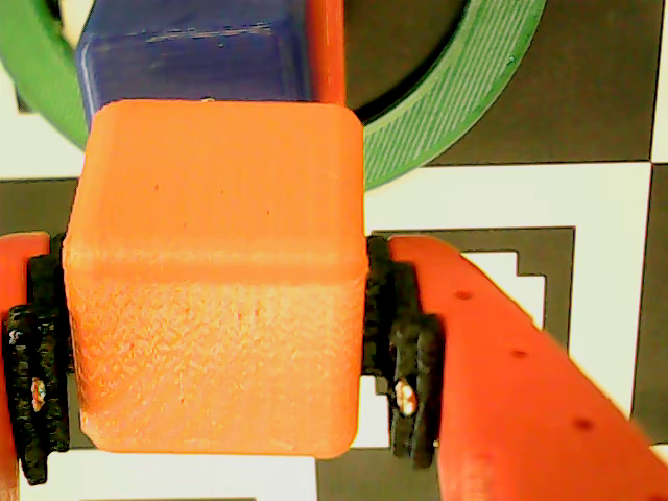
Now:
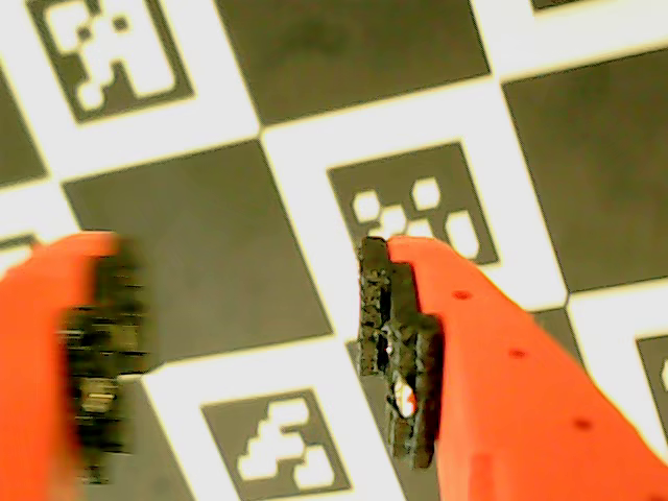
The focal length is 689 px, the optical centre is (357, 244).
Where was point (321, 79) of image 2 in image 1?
hidden
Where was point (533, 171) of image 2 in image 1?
hidden
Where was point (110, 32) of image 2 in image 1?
out of view
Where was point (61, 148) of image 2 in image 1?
out of view
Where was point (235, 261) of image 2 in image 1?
hidden
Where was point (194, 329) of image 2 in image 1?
out of view
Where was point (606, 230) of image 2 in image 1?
hidden
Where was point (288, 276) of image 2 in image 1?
hidden
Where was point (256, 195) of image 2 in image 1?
hidden
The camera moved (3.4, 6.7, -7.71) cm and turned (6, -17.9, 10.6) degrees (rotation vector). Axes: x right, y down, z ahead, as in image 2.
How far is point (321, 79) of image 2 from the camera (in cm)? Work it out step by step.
Same point in image 1: hidden, so can't triangulate
Depth by eye ≈ 28.4 cm
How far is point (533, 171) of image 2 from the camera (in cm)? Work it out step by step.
Same point in image 1: hidden, so can't triangulate
Depth by eye ≈ 28.0 cm
